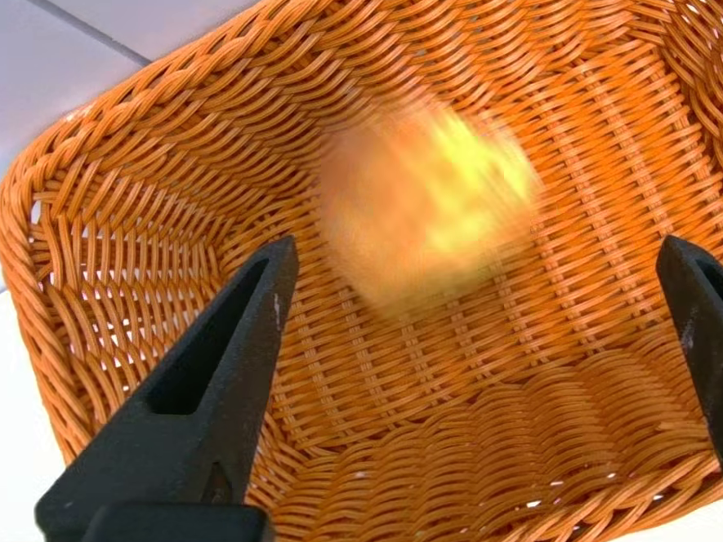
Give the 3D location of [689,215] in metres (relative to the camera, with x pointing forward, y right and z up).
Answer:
(0.203, 0.136, 0.023)

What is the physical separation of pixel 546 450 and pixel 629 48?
169 mm

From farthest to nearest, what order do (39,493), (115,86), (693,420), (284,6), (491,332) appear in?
1. (39,493)
2. (491,332)
3. (115,86)
4. (284,6)
5. (693,420)

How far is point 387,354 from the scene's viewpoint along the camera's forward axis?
0.244 meters

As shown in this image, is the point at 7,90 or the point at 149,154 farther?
the point at 149,154

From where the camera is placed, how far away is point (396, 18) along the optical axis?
0.622ft

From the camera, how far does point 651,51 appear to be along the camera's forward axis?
0.210 m

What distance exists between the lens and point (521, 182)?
0.732ft

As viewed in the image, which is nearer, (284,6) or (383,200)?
(284,6)

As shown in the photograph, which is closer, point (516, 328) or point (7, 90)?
point (7, 90)

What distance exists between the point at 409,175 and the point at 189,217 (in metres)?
0.102

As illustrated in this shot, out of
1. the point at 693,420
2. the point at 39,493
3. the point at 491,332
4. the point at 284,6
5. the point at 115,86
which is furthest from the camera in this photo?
the point at 39,493

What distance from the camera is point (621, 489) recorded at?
13.8cm

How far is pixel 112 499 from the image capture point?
68 mm

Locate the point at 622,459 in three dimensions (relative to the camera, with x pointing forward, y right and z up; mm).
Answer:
(151, 79, -57)

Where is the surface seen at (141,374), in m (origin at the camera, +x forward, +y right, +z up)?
(0.221, -0.086, -0.041)

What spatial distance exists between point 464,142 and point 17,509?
0.318 meters

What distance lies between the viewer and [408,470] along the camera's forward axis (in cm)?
20.4

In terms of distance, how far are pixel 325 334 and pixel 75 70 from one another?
0.141 meters

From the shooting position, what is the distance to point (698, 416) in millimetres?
151

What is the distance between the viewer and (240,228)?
0.269 metres

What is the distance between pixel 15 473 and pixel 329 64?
291mm

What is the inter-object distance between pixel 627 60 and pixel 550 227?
0.255 ft
